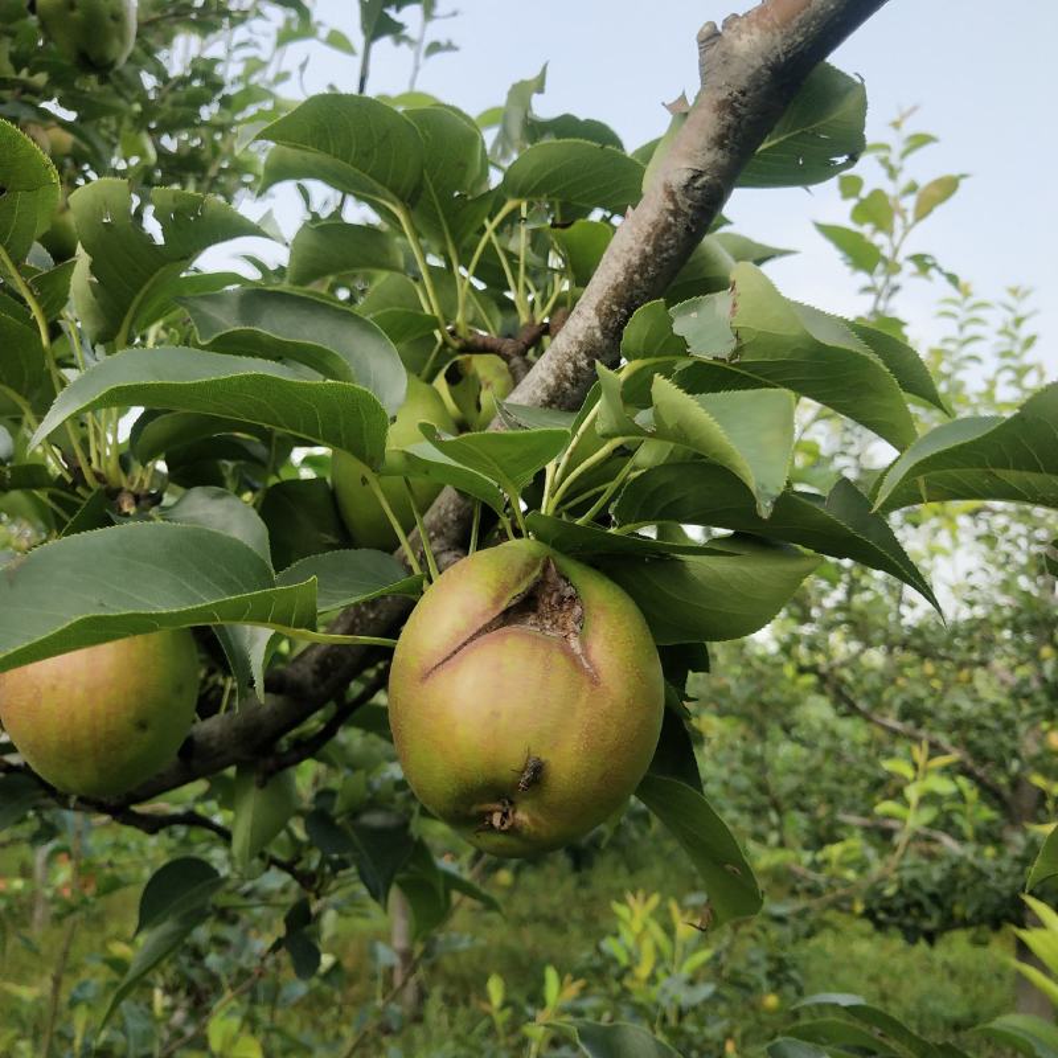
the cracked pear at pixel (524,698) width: 6.7 centimeters
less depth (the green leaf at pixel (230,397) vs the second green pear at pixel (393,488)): The green leaf
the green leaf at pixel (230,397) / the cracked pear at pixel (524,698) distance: 10.1 centimeters
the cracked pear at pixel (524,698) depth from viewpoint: 38.0 centimeters
